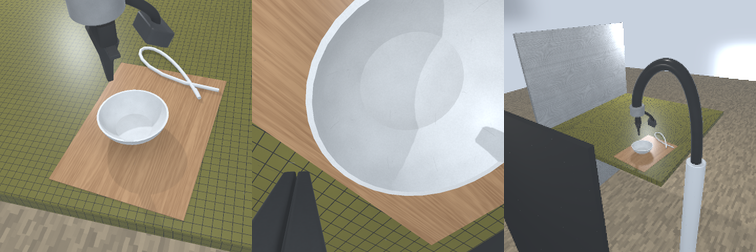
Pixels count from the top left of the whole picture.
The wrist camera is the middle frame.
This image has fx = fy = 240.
**Tell me the gap between the fingertips and the bowl.
(a) 13.1cm (b) 8.7cm**
(b)

